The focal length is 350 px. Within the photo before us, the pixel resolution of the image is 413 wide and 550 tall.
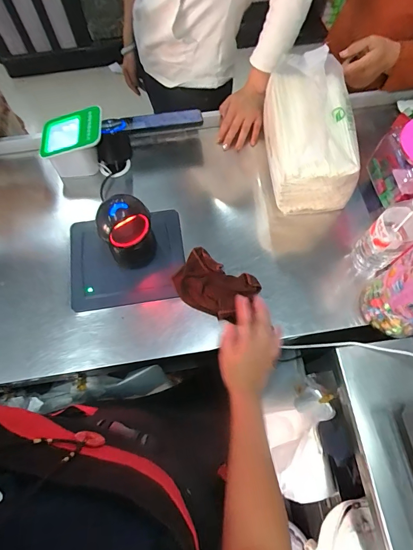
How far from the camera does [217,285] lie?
66.1cm

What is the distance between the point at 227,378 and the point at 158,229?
348mm

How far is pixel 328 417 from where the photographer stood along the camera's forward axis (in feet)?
2.290

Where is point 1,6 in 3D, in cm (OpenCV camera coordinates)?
(-98.4, -129.0, 167.2)

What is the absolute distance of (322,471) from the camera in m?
0.732

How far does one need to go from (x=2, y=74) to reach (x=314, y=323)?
7.307 ft

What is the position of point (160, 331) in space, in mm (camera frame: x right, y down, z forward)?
(-87, 107, 658)

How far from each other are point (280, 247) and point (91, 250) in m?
0.445

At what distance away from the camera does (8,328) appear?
2.144 ft

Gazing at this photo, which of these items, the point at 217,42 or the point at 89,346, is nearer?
the point at 89,346

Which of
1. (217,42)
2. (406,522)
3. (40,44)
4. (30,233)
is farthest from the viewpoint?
(40,44)

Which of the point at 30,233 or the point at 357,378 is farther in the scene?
the point at 30,233

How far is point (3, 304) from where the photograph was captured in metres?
0.695

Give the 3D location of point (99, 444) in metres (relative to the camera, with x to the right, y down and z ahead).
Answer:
(-0.093, 0.148, 0.304)

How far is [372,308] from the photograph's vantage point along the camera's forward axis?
0.635m

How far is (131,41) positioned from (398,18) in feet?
2.278

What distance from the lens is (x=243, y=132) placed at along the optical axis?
0.809 meters

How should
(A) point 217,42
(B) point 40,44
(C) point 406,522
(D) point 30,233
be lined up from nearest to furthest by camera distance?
(C) point 406,522
(A) point 217,42
(D) point 30,233
(B) point 40,44

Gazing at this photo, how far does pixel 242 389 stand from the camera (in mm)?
528

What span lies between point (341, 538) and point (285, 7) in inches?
40.43

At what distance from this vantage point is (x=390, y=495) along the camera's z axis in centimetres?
57.9

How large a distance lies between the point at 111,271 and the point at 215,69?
1.776 ft

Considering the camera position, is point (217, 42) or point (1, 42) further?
point (1, 42)
